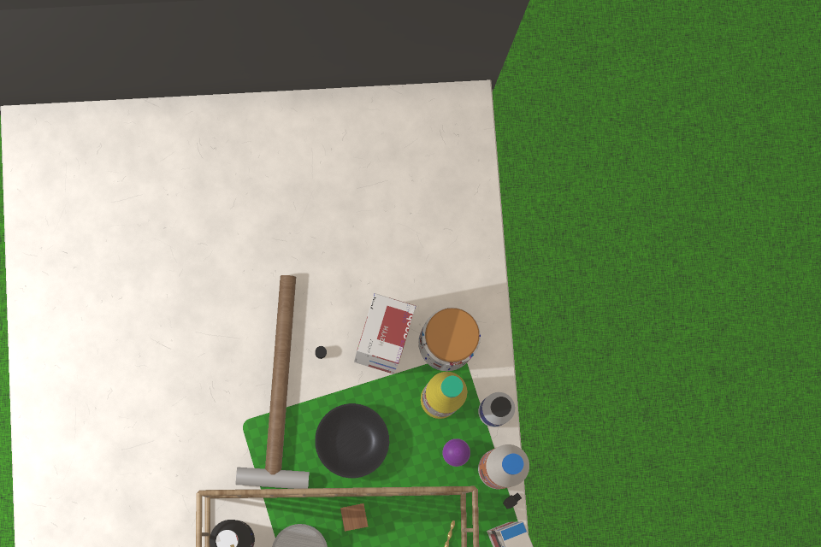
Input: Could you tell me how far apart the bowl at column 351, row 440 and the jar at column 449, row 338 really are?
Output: 0.8 feet.
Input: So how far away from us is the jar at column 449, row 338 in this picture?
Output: 7.8 feet.
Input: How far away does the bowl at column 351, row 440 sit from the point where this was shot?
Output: 8.1 feet.
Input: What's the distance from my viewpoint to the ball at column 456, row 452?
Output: 8.0 feet.
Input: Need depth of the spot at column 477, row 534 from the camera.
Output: 7.4 feet.
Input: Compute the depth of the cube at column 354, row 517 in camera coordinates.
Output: 7.9 feet.
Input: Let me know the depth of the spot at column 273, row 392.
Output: 8.0 feet.
